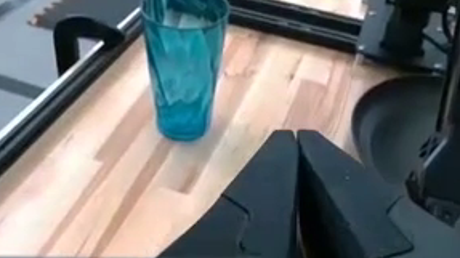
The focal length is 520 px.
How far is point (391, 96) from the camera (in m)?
0.67
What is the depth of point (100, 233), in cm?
48.5
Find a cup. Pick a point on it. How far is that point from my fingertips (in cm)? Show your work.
Where the fingertips would meet: pixel (300, 156), depth ≈ 11.0 cm
Cup: pixel (186, 12), depth ≈ 58.4 cm
Forward = object depth - fingertip depth = 58.4 - 11.0 = 47.4 cm
Right of the fingertips ≈ -8.4 cm
Down from the fingertips ≈ -7.9 cm
Distance = √(forward² + right² + down²) = √(47.4² + (-8.4)² + (-7.9)²) = 48.8 cm
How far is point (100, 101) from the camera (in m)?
0.64
